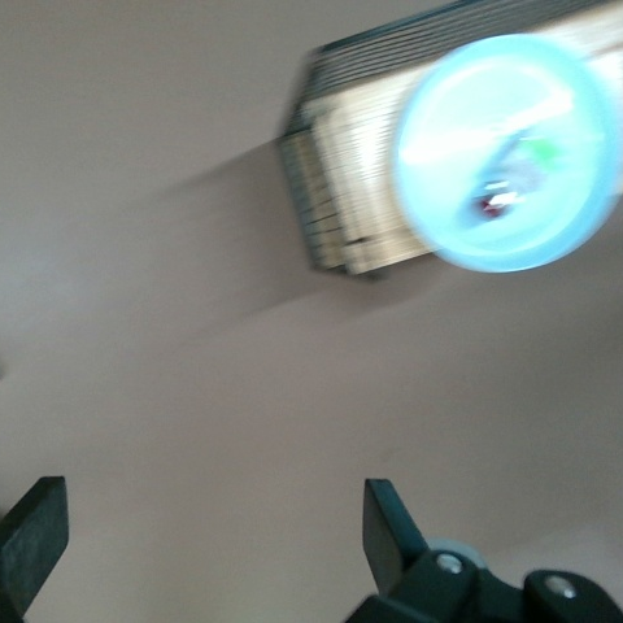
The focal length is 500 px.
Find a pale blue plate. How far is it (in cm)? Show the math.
Position in the image: (500, 90)
Opposite edges: (510, 35), (510, 270)
Size in pixels = 270 - 35 = 235 px
Physical size ~ 18.3 cm
Distance = focal length * physical size / size in pixels = 500 * 18.3 / 235 = 38.9 cm
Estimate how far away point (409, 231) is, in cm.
42.5
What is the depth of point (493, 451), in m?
0.622
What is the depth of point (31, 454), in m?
0.612
